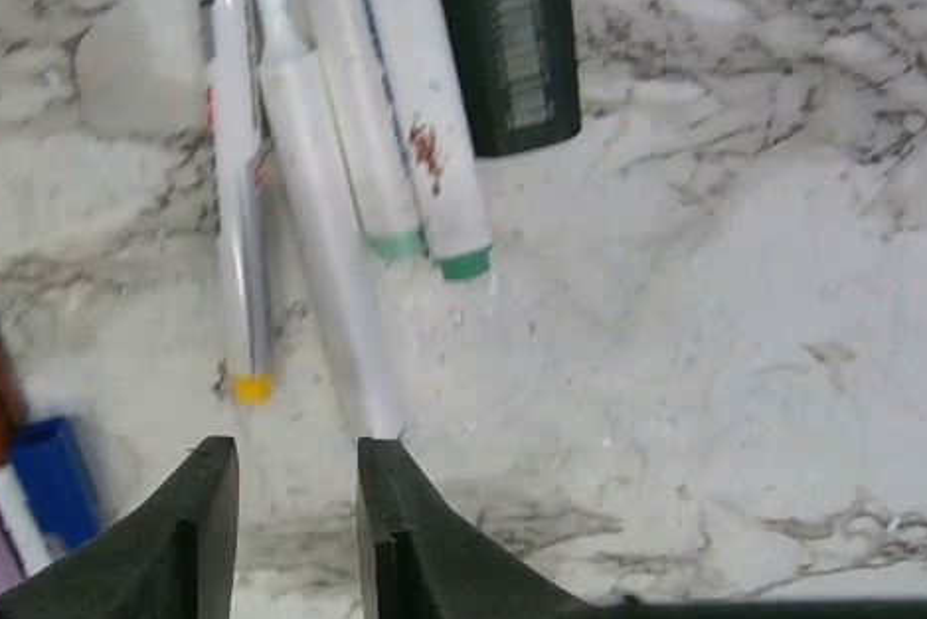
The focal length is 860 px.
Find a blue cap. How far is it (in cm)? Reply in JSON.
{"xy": [46, 455], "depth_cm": 18.8}
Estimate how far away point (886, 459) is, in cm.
22.5
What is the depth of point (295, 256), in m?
0.188
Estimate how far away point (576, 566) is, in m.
0.228
